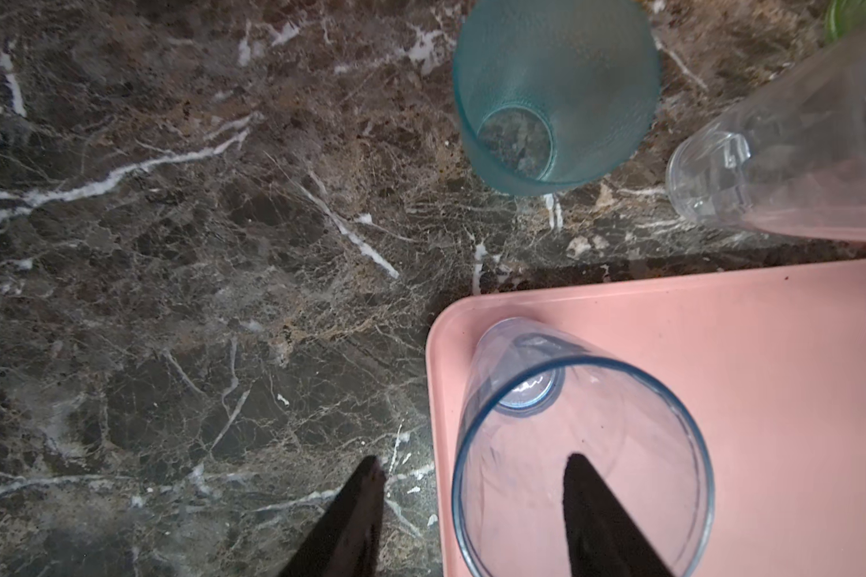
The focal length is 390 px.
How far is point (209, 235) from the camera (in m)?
0.257
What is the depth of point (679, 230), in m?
0.267
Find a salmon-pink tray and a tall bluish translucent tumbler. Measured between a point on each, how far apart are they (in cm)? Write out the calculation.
Salmon-pink tray: pixel (829, 367), depth ≈ 26.8 cm
Tall bluish translucent tumbler: pixel (556, 398), depth ≈ 25.8 cm
Gap in the image plane ≈ 19.2 cm
Depth gap = 26.8 - 25.8 = 1.0 cm
Straight-line distance = sqrt(gap in the image plane^2 + depth gap^2) = sqrt(19.2^2 + 1.0^2) = 19.2 cm
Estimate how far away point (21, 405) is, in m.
0.256
